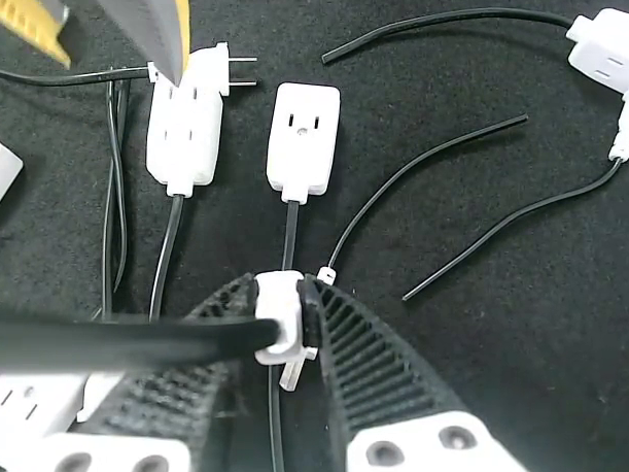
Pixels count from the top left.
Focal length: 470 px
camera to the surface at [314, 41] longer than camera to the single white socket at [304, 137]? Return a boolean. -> True
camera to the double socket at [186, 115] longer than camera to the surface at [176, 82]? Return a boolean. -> True
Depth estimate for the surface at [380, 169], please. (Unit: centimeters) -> Roughly 22.4cm from the viewpoint.
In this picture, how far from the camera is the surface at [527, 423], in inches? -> It's about 7.4in away.
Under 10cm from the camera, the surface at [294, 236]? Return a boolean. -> False
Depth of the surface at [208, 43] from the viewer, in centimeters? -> Approximately 25.0cm.
